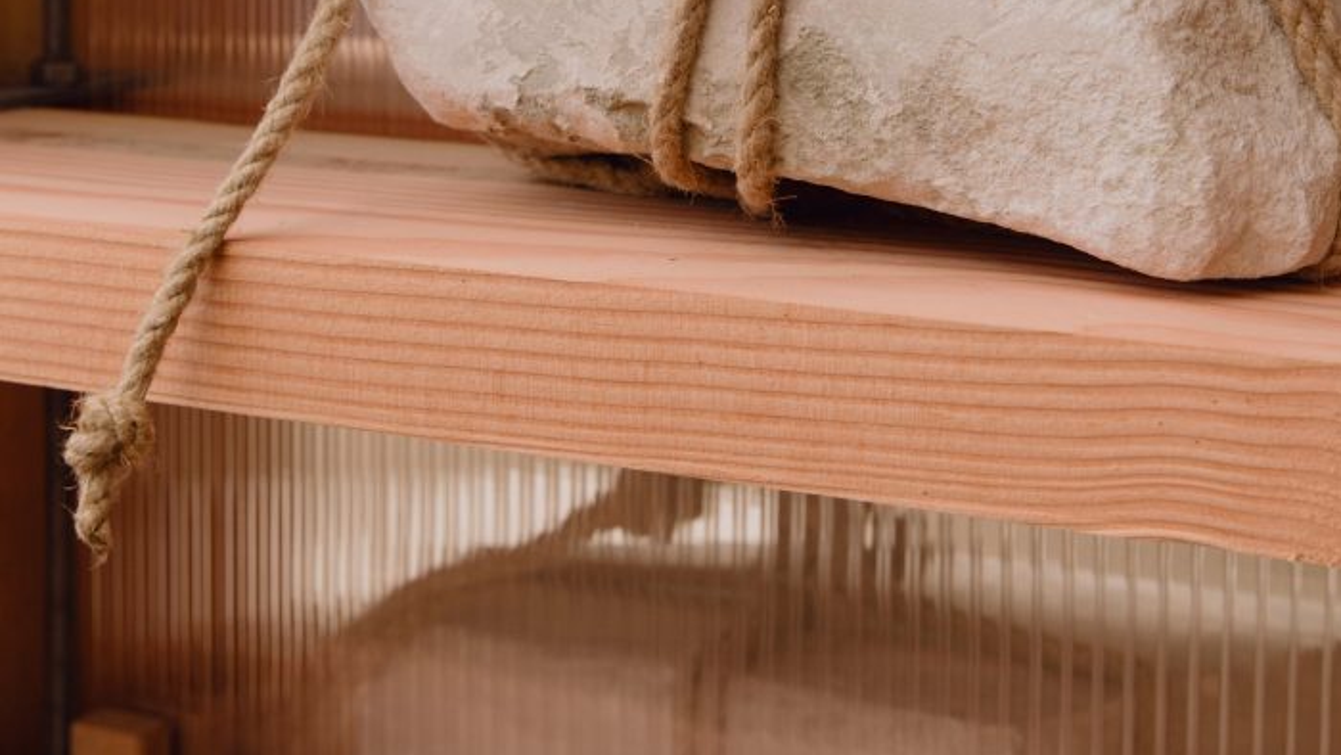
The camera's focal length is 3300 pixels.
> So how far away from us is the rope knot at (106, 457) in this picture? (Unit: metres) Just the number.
0.681
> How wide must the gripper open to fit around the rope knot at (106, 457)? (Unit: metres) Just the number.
0.016
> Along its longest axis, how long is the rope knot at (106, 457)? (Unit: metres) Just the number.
0.034
